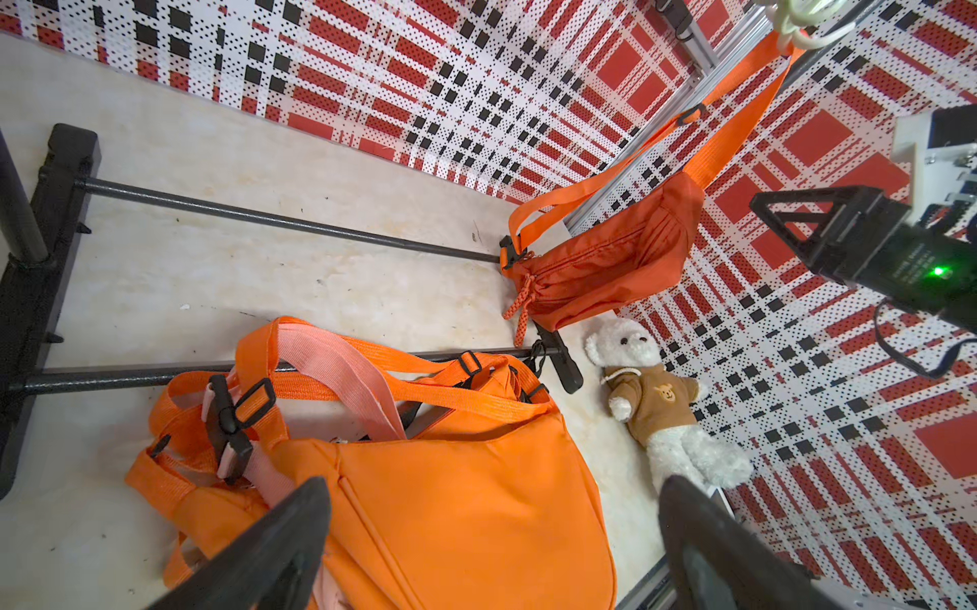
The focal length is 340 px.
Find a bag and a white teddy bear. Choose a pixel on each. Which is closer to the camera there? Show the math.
Bag: pixel (469, 519), depth ≈ 25.5 cm
White teddy bear: pixel (653, 395), depth ≈ 58.4 cm
Depths: 25.5 < 58.4
Closer: bag
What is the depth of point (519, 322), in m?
0.569
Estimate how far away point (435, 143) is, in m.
0.695
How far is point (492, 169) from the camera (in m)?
0.796
